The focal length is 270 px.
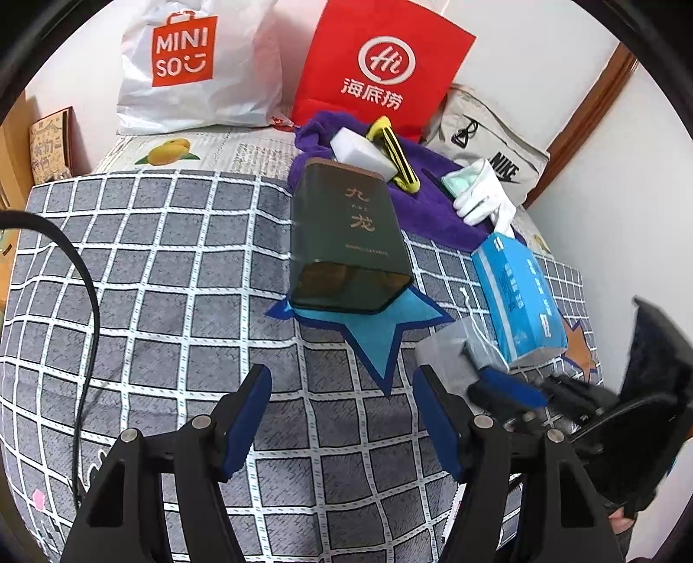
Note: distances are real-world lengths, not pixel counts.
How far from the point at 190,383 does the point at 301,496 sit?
10.2 centimetres

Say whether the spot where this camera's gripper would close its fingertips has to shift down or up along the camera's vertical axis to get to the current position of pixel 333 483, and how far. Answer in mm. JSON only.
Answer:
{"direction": "down", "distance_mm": 81}

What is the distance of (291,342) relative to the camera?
187 millimetres

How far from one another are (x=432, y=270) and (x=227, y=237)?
0.212m

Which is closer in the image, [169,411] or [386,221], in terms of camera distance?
[169,411]

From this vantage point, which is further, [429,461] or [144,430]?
[429,461]

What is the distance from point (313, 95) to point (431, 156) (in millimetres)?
230

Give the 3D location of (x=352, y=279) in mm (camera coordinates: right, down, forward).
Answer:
(7, -14, 177)

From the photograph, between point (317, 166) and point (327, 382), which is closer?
point (327, 382)

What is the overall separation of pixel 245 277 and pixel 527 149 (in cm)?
62.1

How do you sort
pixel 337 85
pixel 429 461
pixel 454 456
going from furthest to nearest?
pixel 337 85 → pixel 429 461 → pixel 454 456

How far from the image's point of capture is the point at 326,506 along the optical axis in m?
0.130

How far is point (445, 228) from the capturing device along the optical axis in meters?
0.292

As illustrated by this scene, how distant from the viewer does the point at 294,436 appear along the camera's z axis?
150mm

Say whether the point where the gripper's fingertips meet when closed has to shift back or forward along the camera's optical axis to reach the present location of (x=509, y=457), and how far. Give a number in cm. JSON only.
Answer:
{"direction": "back", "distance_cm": 7.6}

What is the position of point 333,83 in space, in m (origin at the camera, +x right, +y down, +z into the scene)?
(-0.013, -0.333, 0.306)

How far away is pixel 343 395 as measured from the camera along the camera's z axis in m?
0.180

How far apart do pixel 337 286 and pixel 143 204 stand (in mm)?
202

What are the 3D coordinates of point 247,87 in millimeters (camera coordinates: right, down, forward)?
(-122, -276, 244)

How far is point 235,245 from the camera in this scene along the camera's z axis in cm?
20.5

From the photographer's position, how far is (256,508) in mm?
122

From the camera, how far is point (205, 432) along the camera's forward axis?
6.7 cm

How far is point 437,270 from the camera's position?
0.942ft

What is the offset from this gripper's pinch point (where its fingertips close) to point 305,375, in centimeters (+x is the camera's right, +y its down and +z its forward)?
(-2.4, 1.6, 4.4)

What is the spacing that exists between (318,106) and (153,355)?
41.3 cm

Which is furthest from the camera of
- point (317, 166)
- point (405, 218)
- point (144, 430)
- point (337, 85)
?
point (337, 85)

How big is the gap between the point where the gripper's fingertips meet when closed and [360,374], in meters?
0.068
